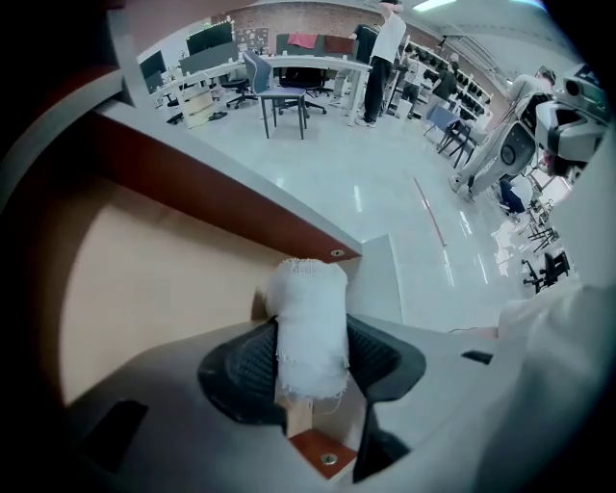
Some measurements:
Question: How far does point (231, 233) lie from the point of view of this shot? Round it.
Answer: Around 10 cm

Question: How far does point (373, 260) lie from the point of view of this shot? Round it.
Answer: Around 12 cm

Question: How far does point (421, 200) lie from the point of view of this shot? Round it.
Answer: Around 97 cm

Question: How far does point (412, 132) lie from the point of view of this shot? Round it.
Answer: Around 176 cm

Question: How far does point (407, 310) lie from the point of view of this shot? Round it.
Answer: Around 62 cm

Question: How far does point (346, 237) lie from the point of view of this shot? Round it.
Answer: Around 12 cm

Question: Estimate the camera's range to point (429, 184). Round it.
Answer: Around 109 cm

